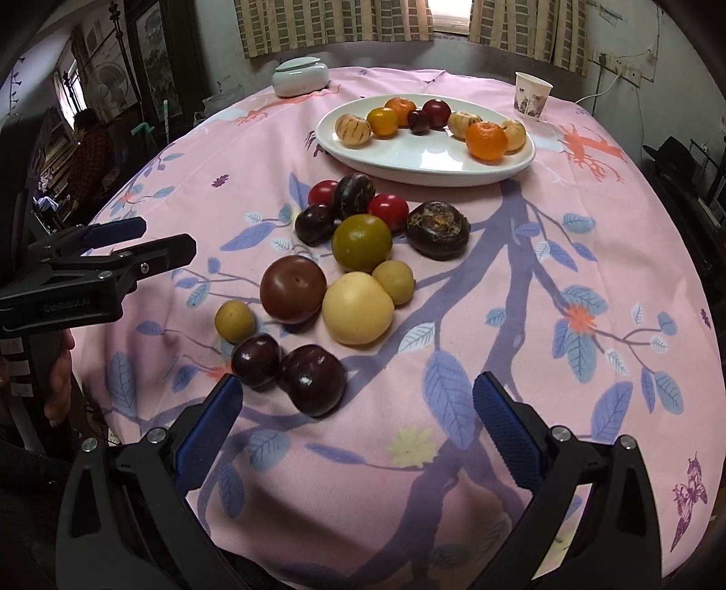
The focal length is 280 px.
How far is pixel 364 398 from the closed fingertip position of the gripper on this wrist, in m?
0.018

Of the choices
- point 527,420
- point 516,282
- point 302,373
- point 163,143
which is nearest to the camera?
point 527,420

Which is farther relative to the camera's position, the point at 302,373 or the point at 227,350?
the point at 227,350

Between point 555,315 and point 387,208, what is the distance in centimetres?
14.0

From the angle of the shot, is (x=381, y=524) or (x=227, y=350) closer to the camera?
(x=381, y=524)

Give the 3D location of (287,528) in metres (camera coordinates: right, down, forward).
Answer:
(-0.030, 0.096, 0.083)

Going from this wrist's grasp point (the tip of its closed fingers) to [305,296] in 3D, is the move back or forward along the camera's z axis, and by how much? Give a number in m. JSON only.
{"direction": "forward", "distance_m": 0.021}

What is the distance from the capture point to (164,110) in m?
1.107

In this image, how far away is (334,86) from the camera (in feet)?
1.655

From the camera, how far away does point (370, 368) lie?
0.148 meters

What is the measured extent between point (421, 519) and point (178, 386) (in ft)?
0.460

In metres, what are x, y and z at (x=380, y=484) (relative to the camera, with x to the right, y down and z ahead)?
(0.009, 0.076, 0.094)

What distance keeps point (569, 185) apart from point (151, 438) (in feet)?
1.255

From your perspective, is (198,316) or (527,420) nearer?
(527,420)

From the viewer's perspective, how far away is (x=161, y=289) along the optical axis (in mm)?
198

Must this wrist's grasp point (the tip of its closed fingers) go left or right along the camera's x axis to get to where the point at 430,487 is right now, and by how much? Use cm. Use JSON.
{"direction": "right", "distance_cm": 2.8}

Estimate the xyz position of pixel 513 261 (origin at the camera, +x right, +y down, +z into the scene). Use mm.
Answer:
(114, -26, 183)

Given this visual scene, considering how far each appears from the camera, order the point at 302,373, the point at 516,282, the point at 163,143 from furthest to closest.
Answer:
the point at 163,143, the point at 516,282, the point at 302,373

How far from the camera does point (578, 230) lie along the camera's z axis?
7.42 inches

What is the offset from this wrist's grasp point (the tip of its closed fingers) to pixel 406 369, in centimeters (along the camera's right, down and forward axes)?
(2.5, 0.3, 1.8)

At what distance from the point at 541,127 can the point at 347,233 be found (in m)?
0.426

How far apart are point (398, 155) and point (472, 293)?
182 mm

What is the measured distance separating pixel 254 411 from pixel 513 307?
0.540 ft

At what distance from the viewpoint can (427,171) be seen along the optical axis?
0.199 m

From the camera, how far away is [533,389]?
0.128m

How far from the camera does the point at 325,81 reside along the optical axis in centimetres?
50.8

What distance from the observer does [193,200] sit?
27.9cm
